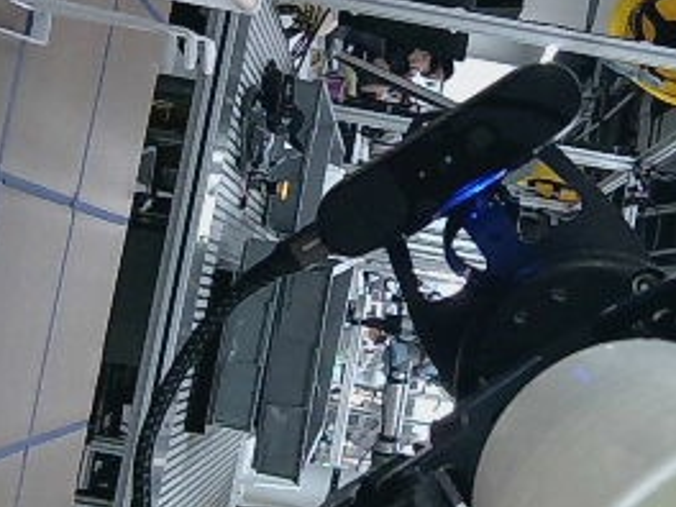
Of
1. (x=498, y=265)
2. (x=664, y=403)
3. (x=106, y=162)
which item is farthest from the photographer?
(x=106, y=162)

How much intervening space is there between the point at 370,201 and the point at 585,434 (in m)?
0.17

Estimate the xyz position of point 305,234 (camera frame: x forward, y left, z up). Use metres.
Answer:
(0.335, 0.009, 0.005)

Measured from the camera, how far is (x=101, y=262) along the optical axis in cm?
128.7

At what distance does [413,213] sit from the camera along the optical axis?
0.32m

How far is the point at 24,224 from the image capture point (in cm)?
103.1

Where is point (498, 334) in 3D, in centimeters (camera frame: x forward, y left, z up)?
(30.3, -4.1, -2.1)

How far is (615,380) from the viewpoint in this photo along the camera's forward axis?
7.21 inches

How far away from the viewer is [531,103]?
0.33 m

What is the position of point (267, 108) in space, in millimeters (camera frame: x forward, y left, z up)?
(2115, 124, 258)

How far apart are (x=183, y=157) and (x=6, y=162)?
870 millimetres

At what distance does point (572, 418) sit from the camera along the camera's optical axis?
175mm

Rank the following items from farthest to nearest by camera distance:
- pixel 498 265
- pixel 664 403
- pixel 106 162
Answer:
pixel 106 162
pixel 498 265
pixel 664 403

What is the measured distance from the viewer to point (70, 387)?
1.26m

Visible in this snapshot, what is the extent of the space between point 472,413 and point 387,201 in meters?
0.09

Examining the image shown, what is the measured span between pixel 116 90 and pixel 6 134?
28.5cm

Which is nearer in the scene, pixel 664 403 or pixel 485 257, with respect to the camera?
pixel 664 403

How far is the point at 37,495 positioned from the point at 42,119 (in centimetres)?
40.3

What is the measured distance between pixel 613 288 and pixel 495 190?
4.7 cm

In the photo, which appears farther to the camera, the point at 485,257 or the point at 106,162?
the point at 106,162

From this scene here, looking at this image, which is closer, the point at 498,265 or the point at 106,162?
the point at 498,265

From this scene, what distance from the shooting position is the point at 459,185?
0.33 metres

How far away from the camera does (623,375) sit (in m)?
0.18
